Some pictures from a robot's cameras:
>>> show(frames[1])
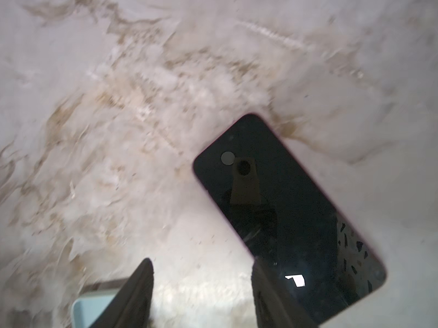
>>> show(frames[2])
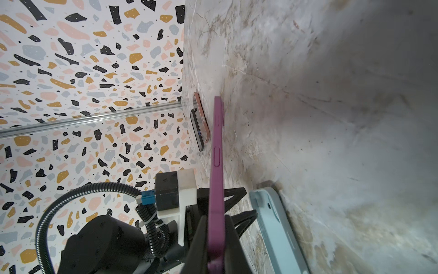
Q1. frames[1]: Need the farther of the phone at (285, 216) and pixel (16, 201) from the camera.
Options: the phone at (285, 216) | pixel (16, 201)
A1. pixel (16, 201)

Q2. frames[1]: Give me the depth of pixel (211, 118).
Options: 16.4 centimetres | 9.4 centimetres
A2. 16.4 centimetres

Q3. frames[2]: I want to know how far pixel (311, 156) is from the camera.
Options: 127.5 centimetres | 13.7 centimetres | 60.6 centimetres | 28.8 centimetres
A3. 13.7 centimetres

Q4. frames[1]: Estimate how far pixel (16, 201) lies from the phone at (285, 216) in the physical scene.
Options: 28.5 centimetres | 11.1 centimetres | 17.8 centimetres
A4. 28.5 centimetres

